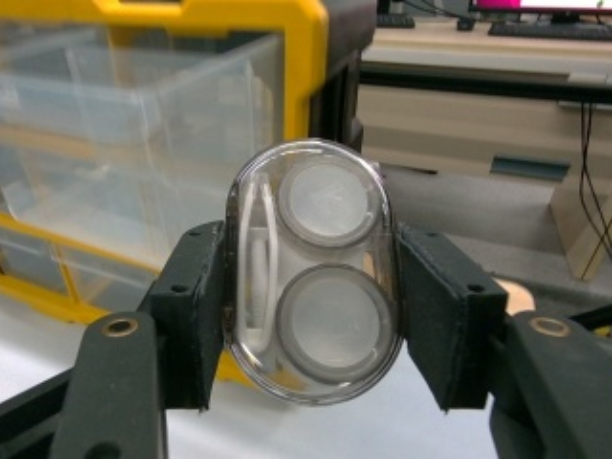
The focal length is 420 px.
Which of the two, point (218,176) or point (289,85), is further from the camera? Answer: point (218,176)
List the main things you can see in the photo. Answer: I can see a clear case holding two round containers and a white tweezer-like tool, black gripper jaws, a yellow-framed storage unit with clear bins, and a desk with a keyboard in the background.
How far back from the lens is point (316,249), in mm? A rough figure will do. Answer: 94 millimeters
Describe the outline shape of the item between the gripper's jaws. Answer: It has an elongated oval outline with rounded ends.
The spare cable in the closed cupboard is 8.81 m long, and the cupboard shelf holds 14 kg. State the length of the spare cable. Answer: The spare cable is 8.81 m long.
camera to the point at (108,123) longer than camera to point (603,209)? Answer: no
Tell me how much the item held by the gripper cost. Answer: Can't tell from the photo.
